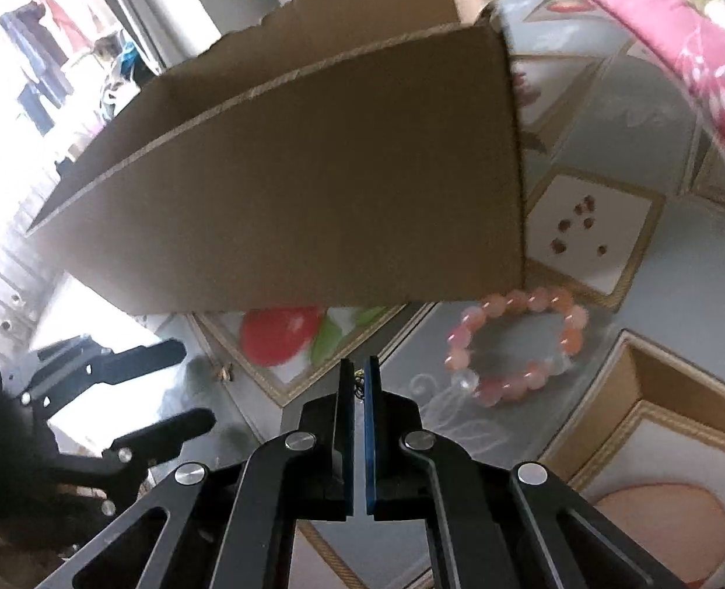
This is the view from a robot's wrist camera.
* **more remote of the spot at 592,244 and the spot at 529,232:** spot at 529,232
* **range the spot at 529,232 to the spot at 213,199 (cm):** 13.6
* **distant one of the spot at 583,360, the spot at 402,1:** spot at 402,1
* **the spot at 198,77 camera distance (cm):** 27.7
